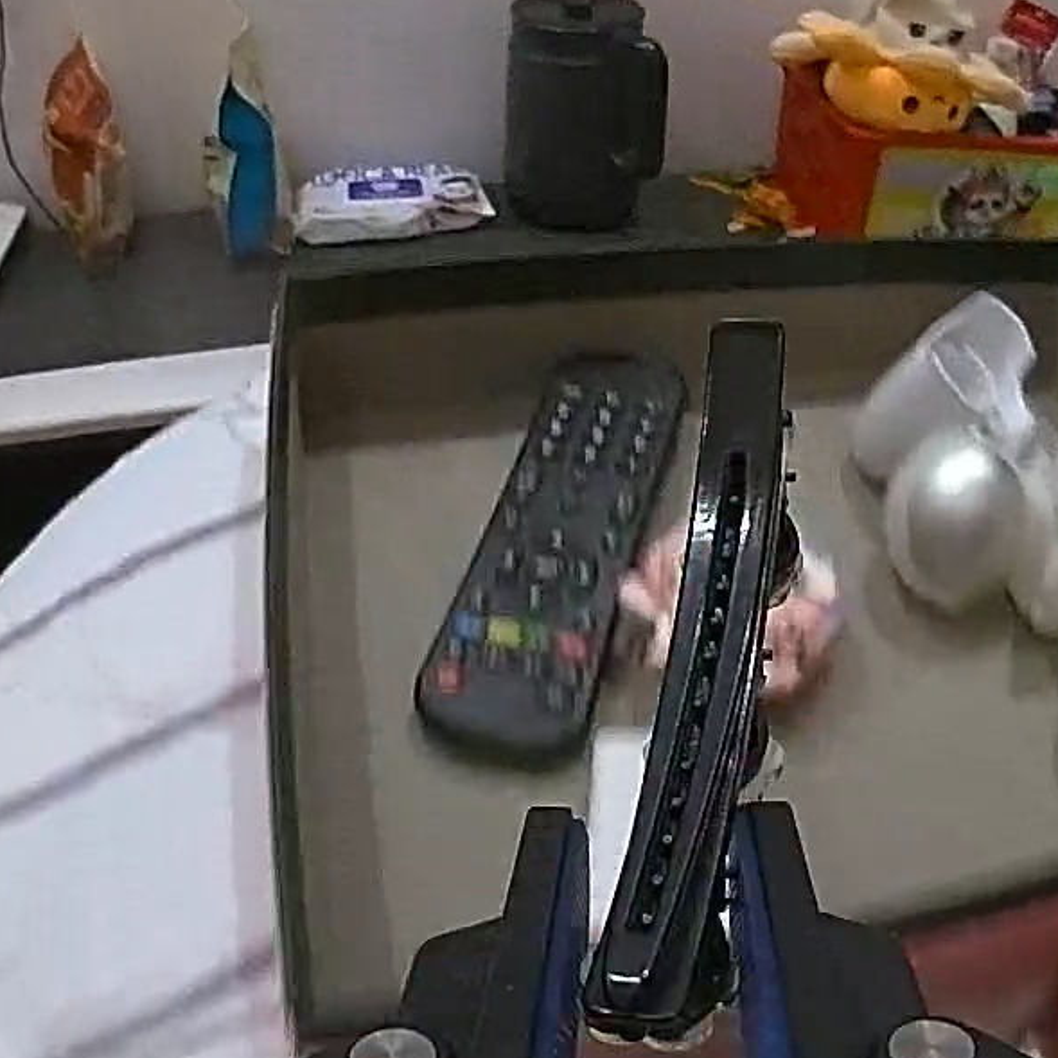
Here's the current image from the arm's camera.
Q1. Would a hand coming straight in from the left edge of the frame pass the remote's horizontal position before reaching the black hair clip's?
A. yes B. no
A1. A.

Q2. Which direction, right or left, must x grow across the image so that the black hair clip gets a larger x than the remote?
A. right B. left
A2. A.

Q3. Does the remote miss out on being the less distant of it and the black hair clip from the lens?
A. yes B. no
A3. A.

